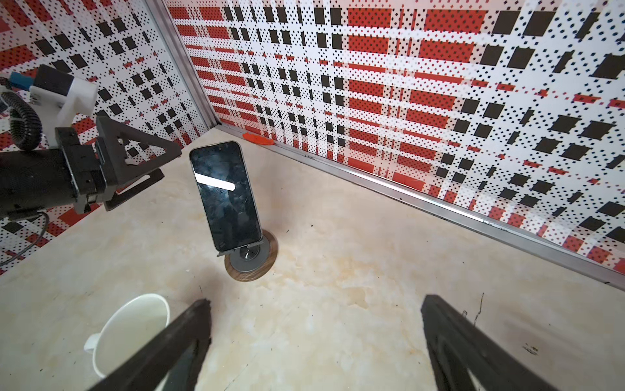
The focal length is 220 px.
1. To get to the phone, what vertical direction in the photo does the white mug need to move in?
up
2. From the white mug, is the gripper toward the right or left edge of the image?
right
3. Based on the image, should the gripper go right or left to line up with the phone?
left
